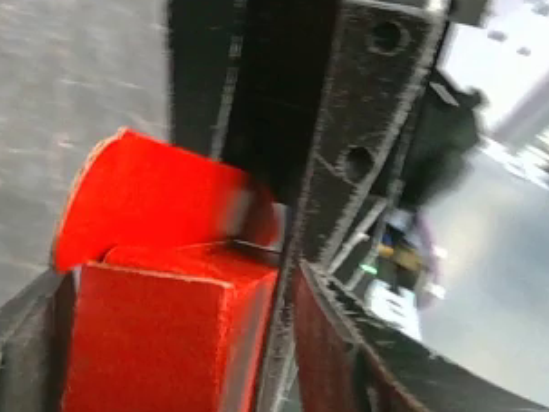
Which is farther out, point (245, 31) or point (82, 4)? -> point (82, 4)
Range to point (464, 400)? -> approx. 8.3 cm
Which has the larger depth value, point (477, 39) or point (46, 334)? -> point (477, 39)
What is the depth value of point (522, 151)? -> approx. 87.0 cm
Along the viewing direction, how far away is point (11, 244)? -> approx. 37.7 cm
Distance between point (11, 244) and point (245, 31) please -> approx. 25.0 cm
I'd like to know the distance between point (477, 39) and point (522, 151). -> approx. 45.9 cm
